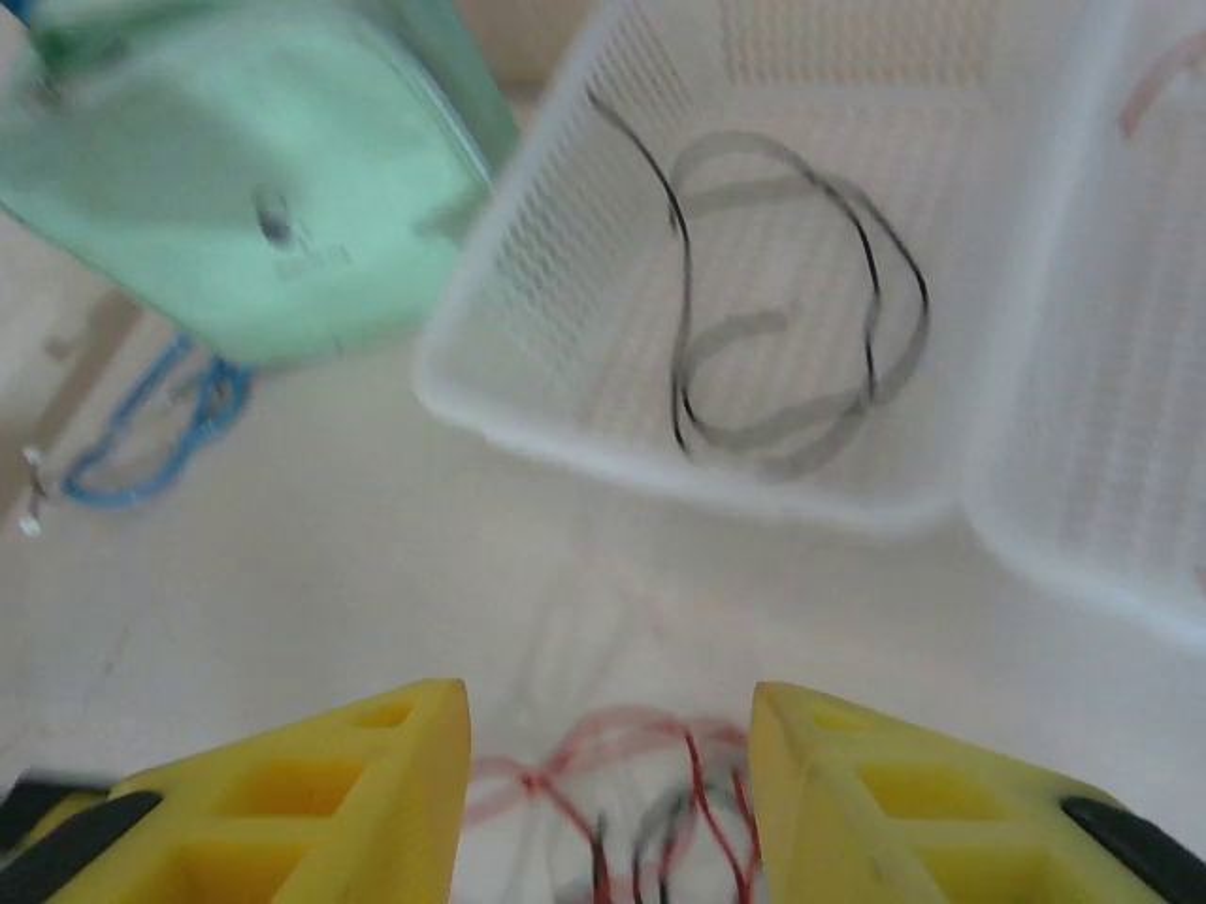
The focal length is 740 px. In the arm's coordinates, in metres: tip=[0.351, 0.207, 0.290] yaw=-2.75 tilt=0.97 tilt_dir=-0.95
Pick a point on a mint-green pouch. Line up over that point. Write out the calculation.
Mint-green pouch: at (227, 187)
Where the gripper would land: (801, 793)
Error right in the image ≈ -0.255 m
Error up in the image ≈ 0.295 m
Image right, in the arm's axes = (cos(yaw), sin(yaw)) = (cos(-2.75), sin(-2.75)) = (-0.924, -0.382)
Image up, in the arm's axes = (-sin(yaw), cos(yaw)) = (0.382, -0.924)
Move = error right × image right + error up × image up = -0.255 × (-0.924, -0.382) + 0.295 × (0.382, -0.924) = (0.348, -0.175) m
New position = tip + move = (0.351, 0.207) + (0.348, -0.175) = (0.699, 0.032) m
Length of the move = √(0.348² + (-0.175)²) = 0.390 m
Already lined up (within 0.02 m)? 0.390 ≥ 0.02, so no
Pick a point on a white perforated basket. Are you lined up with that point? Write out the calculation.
White perforated basket: at (547, 266)
Where the gripper would land: (801, 793)
Error right in the image ≈ -0.104 m
Error up in the image ≈ 0.272 m
Image right, in the arm's axes = (cos(yaw), sin(yaw)) = (cos(-2.75), sin(-2.75)) = (-0.924, -0.382)
Image up, in the arm's axes = (-sin(yaw), cos(yaw)) = (0.382, -0.924)
Move = error right × image right + error up × image up = -0.104 × (-0.924, -0.382) + 0.272 × (0.382, -0.924) = (0.200, -0.212) m
New position = tip + move = (0.351, 0.207) + (0.200, -0.212) = (0.551, -0.005) m
Length of the move = √(0.200² + (-0.212)²) = 0.291 m
Lined up (within 0.02 m)? 0.291 ≥ 0.02, so no
